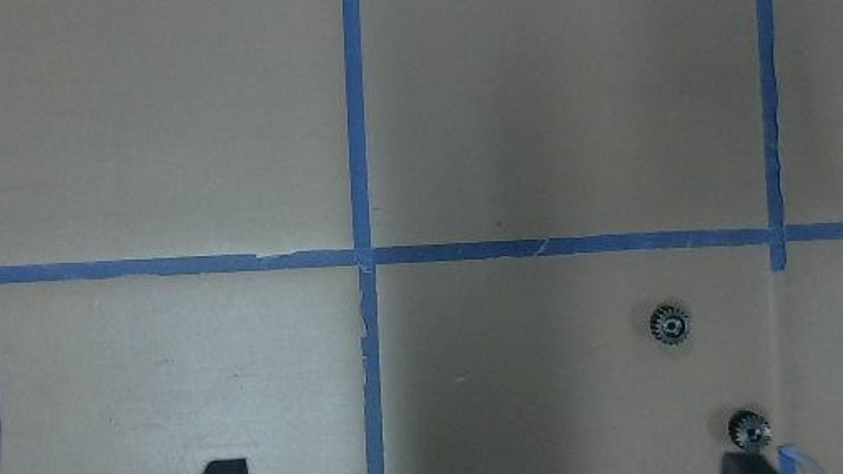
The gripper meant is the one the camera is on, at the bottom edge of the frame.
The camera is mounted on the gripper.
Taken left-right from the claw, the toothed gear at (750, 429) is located 176 mm to the right.
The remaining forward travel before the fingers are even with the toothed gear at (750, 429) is 276 mm.
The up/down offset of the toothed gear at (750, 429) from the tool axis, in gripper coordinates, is 109 mm down.
